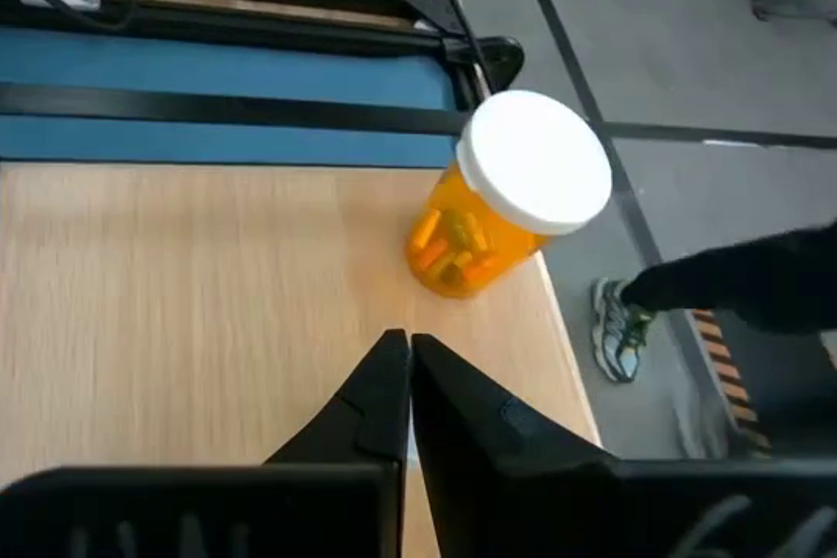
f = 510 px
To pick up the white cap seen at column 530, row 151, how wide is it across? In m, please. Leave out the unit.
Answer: 0.044
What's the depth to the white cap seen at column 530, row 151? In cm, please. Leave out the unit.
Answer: 14.3
